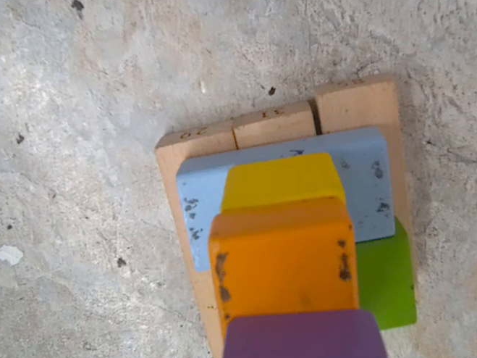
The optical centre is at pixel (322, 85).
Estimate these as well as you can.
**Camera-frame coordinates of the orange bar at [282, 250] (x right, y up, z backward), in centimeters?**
[-0.4, -2.2, -9.5]

